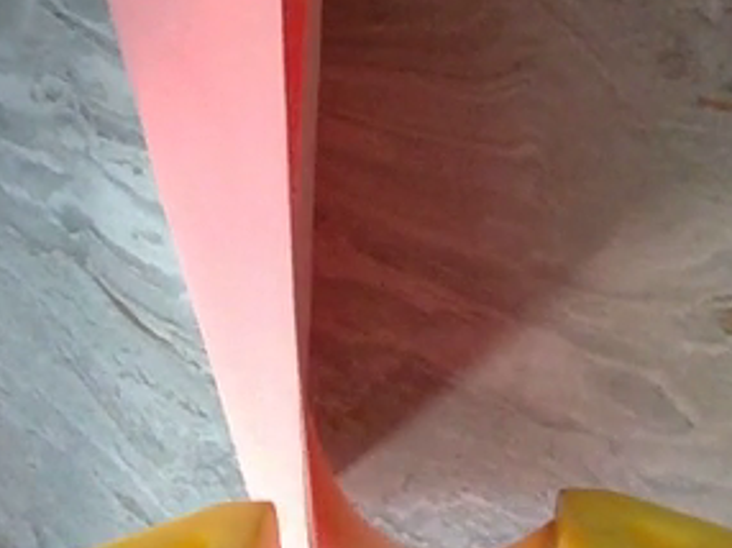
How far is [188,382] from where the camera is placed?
18.8 centimetres

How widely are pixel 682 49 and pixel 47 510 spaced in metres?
0.235

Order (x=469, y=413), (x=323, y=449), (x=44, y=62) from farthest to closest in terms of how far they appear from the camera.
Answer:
1. (x=44, y=62)
2. (x=323, y=449)
3. (x=469, y=413)

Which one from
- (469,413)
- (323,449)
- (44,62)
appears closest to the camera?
(469,413)

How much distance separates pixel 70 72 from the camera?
17.6 centimetres

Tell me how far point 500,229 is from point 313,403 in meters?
0.056

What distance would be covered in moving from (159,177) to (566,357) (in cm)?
7.4

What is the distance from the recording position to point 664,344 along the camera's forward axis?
4.10 inches

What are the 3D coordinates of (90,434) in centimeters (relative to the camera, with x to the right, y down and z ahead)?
(-6.2, 3.5, 23.3)

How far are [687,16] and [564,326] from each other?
0.130 ft

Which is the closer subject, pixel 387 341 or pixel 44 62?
pixel 387 341

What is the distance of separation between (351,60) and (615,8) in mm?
39

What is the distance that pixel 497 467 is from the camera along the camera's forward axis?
132 mm

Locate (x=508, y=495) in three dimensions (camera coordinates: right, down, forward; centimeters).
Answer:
(1.9, 2.8, 13.3)

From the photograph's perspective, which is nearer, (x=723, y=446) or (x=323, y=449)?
(x=723, y=446)

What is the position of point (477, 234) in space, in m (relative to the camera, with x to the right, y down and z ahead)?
(0.013, -0.005, 0.118)

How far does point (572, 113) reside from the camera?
101 millimetres

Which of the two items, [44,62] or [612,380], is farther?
[44,62]

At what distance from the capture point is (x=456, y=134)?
114 millimetres

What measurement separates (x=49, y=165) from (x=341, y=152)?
0.088m

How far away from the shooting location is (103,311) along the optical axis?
0.203 m

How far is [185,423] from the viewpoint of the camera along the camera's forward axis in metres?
0.195

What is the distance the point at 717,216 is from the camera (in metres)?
0.094
